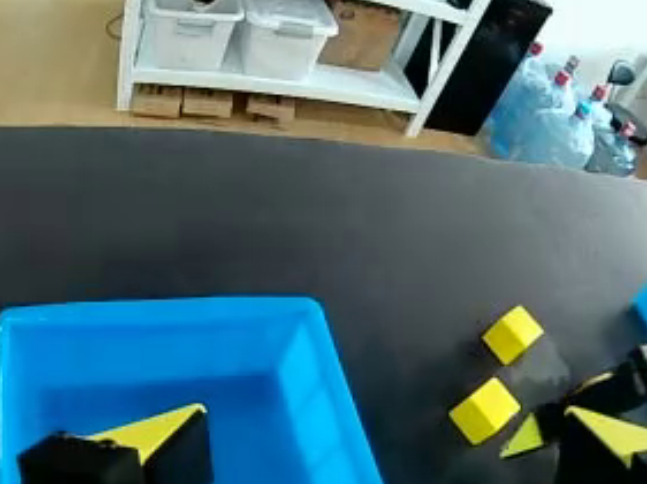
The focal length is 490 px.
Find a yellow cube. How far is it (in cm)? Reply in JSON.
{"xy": [486, 411], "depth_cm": 29.9}
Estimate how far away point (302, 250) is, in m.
0.366
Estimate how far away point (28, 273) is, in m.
0.258
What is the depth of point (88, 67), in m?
1.452
